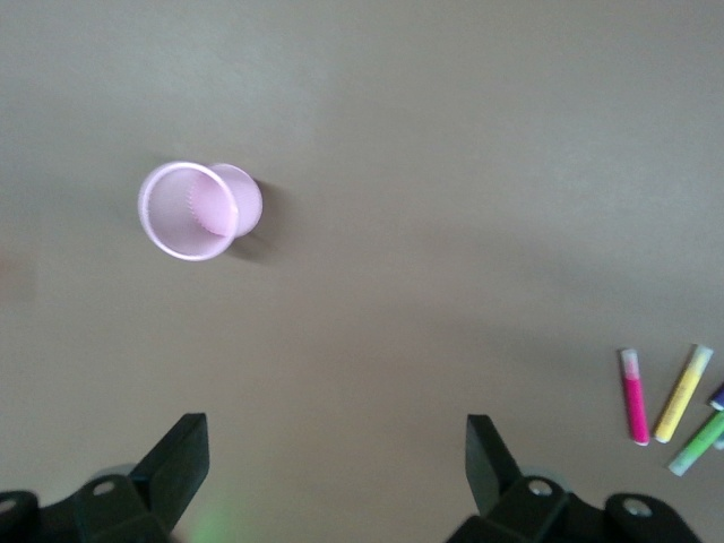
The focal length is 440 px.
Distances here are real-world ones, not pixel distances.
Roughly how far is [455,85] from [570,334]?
1.030 ft

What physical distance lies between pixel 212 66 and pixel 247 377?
0.358m

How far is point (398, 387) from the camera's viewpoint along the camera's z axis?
54.5cm

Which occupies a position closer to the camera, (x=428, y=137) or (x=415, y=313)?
(x=428, y=137)

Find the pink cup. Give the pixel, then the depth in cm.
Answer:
(198,210), 48.7 cm

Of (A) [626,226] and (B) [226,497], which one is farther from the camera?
(B) [226,497]

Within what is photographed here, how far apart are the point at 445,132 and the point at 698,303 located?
356mm

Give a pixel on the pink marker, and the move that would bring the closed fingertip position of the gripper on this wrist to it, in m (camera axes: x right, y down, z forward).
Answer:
(634, 396), offset (0.339, 0.085, 0.368)

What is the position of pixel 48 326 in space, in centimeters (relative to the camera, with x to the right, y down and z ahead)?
(-39.4, 6.2, 54.1)

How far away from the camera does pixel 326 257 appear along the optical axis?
50.4 centimetres

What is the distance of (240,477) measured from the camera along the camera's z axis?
0.590 m

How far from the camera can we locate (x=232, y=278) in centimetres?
51.5

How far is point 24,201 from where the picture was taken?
1.637 ft

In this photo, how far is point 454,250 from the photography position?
497 millimetres

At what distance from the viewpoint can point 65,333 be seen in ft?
1.779

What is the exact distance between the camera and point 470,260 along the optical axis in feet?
1.640

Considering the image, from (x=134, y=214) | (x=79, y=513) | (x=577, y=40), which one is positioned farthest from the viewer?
(x=134, y=214)

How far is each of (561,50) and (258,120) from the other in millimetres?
319

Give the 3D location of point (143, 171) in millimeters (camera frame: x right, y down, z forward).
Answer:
(-247, -117, 485)
